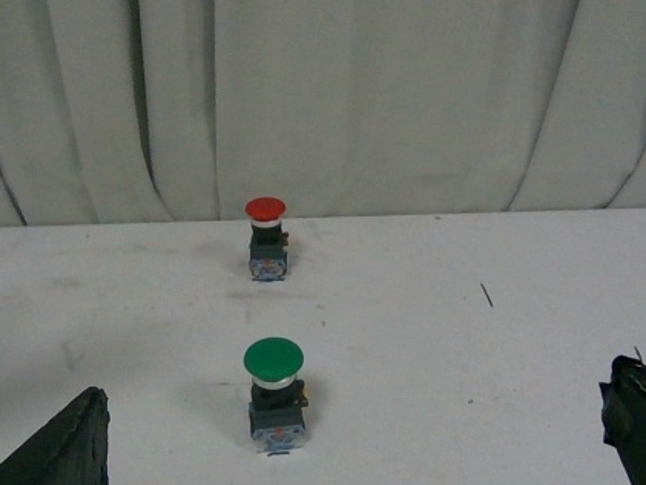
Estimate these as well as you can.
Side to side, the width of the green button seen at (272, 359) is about 3.8 cm.
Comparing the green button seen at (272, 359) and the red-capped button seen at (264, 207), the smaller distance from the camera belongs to the green button.
